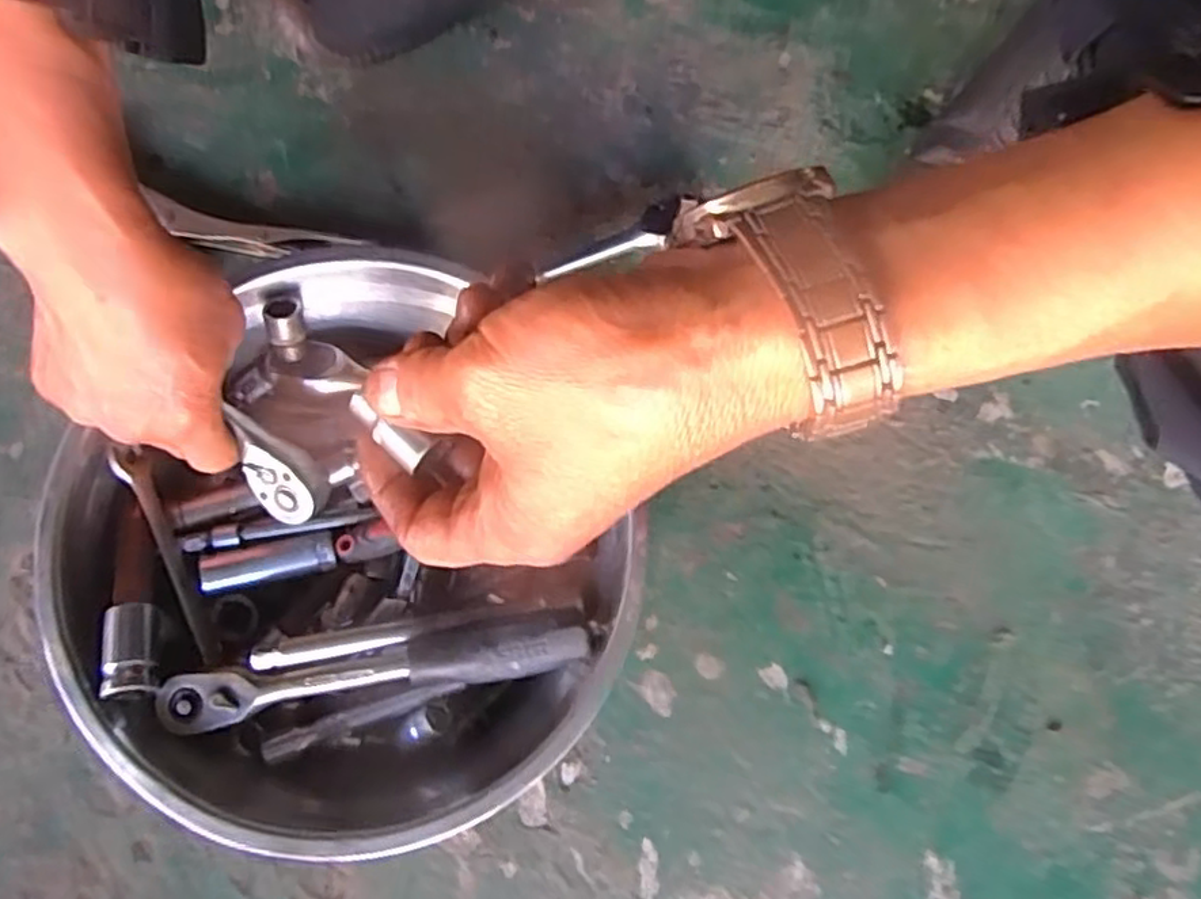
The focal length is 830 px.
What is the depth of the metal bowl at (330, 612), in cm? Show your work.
Edges: (338, 247), (338, 864)
True span ≈ 30.9 cm
Span in the image = 864 - 247 = 617 px
Distance = focal length · true span / span in the image = 830 · 30.9 / 617 = 41.6 cm
